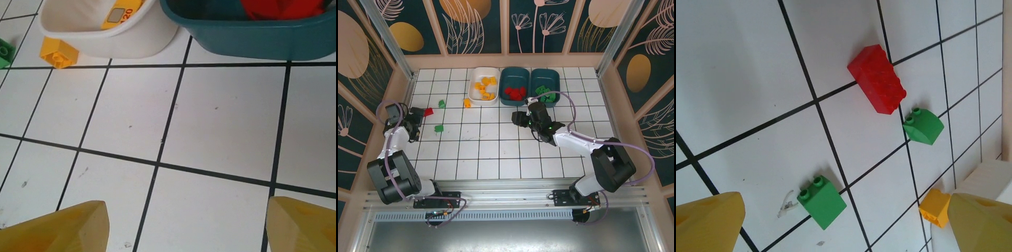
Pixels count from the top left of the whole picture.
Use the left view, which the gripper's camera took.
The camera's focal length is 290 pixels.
For the next grasp on the white bin @ (x=115, y=40), shift left or shift right?
left
Going 5 in along the direction the fingers point: short of the white bin @ (x=115, y=40) still?
Yes.
